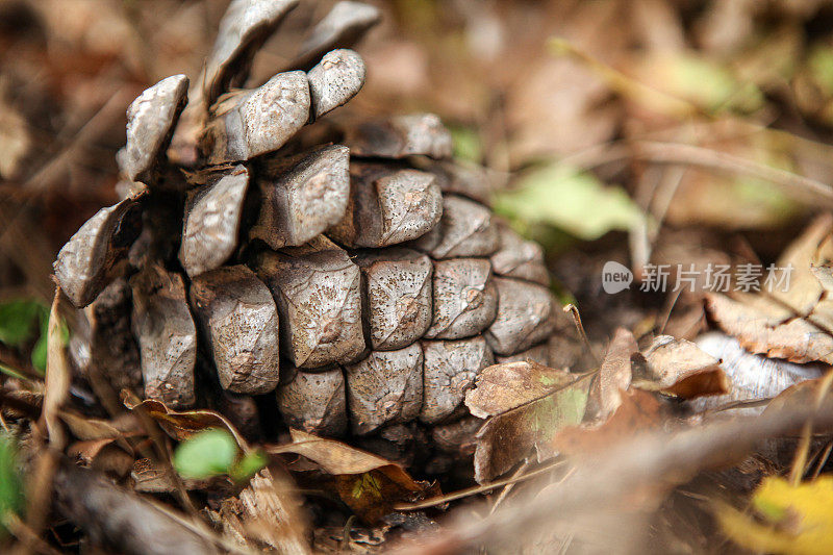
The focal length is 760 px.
From where the camera is, is the green leaf @ (569, 202) the more distant one compared to the twig @ (581, 329)? True or false?
=> True.
From where the camera is, is the brown fallen leaf @ (359, 476) the more distant one compared to the spot at (483, 119)? True or false?
=> False.
From where the camera is, is the spot at (792, 205) the more distant one compared to the spot at (343, 388)? True or false?
=> True.
Give me the depth of the spot at (90, 271).
=> 12.1 cm.
how far away is the brown fallen leaf @ (359, 476) from the twig @ (581, 329)
=> 4.9 cm.
